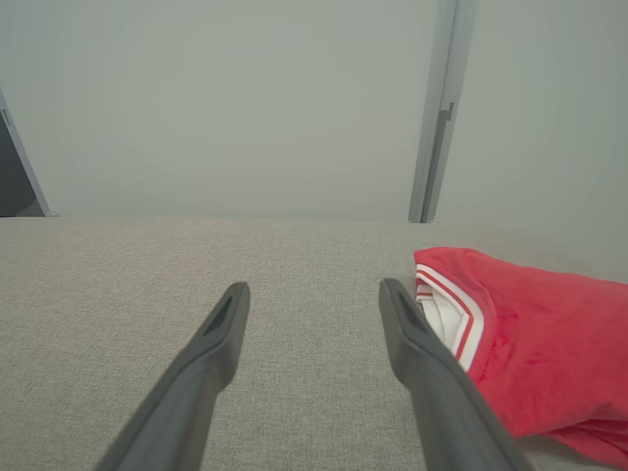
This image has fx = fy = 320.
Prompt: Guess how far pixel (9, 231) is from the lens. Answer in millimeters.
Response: It's roughly 474 millimeters from the lens.

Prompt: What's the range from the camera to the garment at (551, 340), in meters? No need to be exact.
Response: It's roughly 0.19 meters from the lens.

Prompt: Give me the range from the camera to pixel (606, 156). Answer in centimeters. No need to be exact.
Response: Around 68 centimeters.

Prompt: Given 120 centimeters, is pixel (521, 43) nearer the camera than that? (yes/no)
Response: yes

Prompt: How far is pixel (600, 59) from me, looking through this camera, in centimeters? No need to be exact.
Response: I'd say 60 centimeters.

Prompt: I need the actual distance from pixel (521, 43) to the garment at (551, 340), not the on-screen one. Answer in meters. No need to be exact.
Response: They're about 0.63 meters apart.

